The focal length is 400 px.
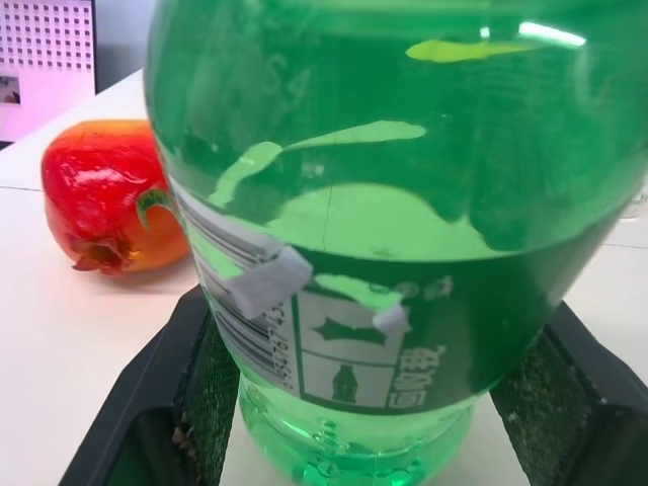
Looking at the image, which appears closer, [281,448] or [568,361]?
[568,361]

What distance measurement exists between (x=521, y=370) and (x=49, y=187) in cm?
18.2

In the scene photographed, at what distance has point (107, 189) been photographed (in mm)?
161

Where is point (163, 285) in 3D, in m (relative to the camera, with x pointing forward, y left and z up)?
(0.179, 0.072, -0.018)

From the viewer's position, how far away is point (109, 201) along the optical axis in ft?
0.526

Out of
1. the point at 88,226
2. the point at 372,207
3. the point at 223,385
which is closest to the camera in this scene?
the point at 372,207

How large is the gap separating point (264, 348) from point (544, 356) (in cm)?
4.6

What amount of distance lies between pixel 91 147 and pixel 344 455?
0.537 feet

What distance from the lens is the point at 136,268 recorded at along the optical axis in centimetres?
17.3

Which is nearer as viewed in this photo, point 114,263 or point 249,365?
point 249,365

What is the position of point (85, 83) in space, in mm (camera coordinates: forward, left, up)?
(709, 427, 290)

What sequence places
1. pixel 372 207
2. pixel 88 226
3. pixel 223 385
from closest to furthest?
pixel 372 207
pixel 223 385
pixel 88 226

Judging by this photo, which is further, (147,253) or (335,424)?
(147,253)

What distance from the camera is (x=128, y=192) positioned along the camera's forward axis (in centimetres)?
16.2

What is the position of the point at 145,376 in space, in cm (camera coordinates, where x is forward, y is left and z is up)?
(6.1, 2.7, -2.0)

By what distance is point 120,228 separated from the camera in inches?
6.39

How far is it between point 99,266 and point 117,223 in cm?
2.1

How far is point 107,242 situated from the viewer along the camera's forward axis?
162mm

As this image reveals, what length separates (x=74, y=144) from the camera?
171mm

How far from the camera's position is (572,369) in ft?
0.198

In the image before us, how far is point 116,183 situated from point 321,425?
14.1 cm

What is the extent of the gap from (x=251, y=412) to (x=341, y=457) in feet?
0.081

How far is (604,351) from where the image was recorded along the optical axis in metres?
0.063
